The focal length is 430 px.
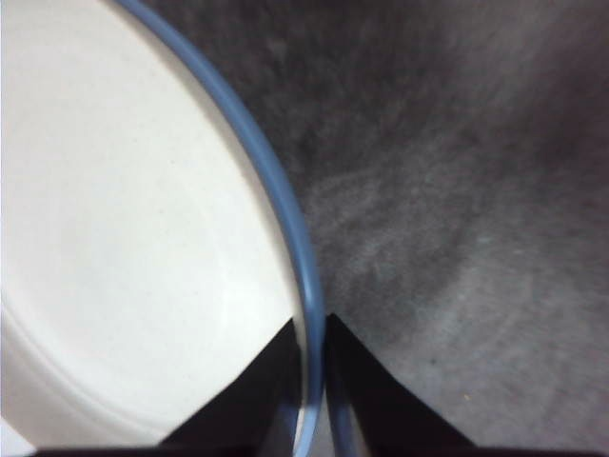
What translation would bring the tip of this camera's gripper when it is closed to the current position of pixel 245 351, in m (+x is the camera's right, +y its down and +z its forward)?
(-0.025, 0.015, 0.030)

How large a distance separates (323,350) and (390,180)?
7.3 cm

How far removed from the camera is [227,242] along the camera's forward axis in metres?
0.144

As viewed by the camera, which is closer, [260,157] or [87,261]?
[260,157]

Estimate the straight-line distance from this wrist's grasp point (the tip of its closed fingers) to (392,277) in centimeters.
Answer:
5.4

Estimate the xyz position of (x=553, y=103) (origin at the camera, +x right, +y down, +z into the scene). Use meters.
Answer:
(0.072, -0.037, 0.129)

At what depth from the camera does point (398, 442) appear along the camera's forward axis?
6.7cm

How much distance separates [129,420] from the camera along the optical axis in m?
0.189

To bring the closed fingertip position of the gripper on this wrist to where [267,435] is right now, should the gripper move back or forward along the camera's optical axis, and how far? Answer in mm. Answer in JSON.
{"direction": "back", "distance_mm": 50}

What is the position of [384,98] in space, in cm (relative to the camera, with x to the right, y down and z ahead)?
(2.6, -4.5, 15.2)

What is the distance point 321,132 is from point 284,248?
64 mm

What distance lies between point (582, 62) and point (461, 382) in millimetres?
115

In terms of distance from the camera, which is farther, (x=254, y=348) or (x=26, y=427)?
(x=26, y=427)

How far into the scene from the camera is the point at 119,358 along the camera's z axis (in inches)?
7.15

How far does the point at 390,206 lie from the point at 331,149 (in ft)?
0.104

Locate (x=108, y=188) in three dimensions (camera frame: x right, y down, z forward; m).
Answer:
(-0.073, -0.014, 0.155)

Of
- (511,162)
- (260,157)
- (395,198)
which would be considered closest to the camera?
(260,157)

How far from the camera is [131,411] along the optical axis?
18.7 cm

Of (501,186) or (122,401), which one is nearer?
(501,186)

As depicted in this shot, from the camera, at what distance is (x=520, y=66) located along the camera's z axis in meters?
0.131

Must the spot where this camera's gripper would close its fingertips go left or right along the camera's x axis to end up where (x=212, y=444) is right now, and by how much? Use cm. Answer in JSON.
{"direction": "left", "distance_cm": 1.6}

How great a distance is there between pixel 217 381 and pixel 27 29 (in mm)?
135

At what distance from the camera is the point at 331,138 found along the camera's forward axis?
0.164 m

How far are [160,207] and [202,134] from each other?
0.033 m

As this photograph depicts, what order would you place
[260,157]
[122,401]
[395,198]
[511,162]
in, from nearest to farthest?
[260,157], [511,162], [395,198], [122,401]

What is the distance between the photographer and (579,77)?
0.407 feet

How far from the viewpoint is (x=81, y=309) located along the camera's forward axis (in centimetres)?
18.2
